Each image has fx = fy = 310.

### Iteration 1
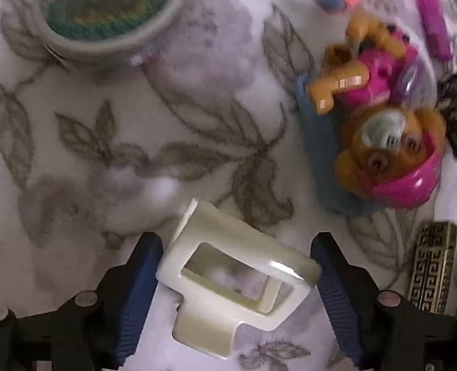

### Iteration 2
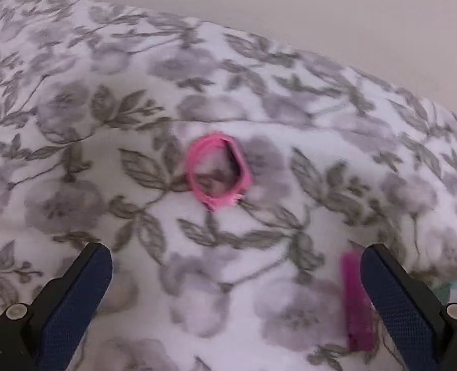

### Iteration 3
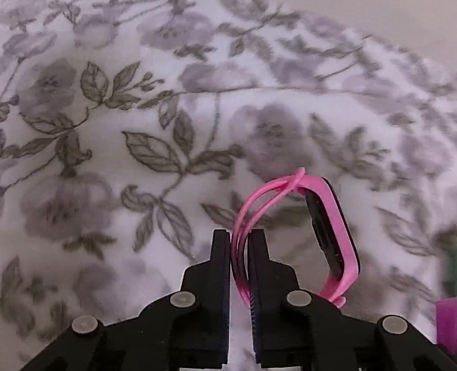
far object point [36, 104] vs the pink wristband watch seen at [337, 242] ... point [36, 104]
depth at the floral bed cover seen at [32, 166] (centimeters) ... 21.4
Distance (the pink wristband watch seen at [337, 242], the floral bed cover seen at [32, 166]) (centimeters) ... 22.3
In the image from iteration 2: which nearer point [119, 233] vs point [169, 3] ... point [119, 233]
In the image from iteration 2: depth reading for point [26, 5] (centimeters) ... 38.0
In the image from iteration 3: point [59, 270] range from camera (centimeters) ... 19.0
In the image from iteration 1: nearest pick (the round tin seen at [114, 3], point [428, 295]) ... round tin seen at [114, 3]
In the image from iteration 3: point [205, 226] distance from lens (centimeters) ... 21.7
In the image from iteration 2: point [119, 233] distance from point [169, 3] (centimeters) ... 31.9
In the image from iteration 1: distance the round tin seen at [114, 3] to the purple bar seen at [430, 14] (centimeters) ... 20.2
